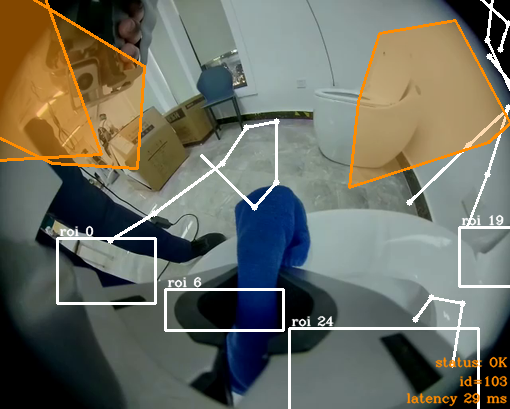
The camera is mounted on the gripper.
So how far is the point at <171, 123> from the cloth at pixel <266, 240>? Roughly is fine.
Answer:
Approximately 185cm.
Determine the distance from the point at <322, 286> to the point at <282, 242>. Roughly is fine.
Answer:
Approximately 4cm.
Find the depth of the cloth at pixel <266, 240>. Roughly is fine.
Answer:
Approximately 8cm.
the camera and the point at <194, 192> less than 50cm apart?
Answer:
Nope.
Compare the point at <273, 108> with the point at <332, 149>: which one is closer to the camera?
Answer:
The point at <332, 149>.
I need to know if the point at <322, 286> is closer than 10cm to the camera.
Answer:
Yep.
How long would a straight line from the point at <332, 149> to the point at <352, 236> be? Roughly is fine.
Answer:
Approximately 78cm.
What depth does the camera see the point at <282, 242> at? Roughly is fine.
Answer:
Approximately 9cm.
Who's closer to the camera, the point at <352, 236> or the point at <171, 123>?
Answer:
The point at <352, 236>.
